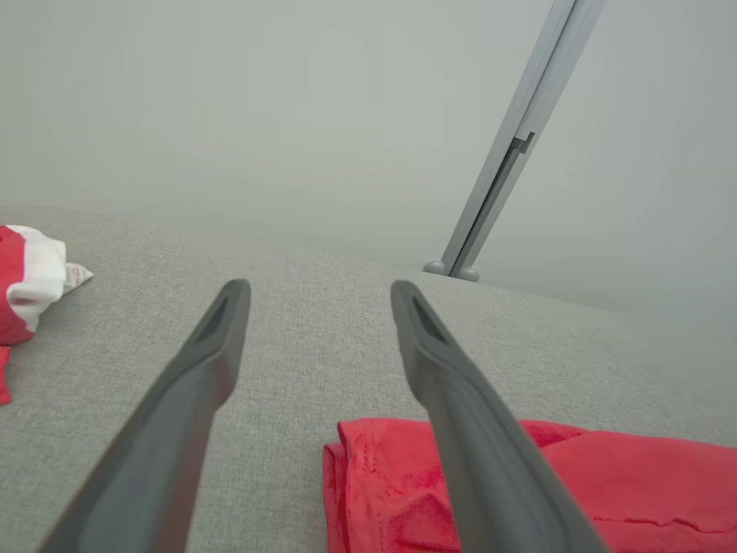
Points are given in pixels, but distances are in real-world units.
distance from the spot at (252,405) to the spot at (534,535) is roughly 18.4 centimetres
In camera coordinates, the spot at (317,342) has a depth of 26.8 centimetres.
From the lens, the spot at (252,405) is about 21.0 centimetres away.
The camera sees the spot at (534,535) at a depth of 5.3 centimetres.
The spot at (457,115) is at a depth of 60.0 centimetres.
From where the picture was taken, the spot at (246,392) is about 21.6 centimetres away.
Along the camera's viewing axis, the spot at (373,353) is 27.4 centimetres out.
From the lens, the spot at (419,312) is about 9.2 centimetres away.
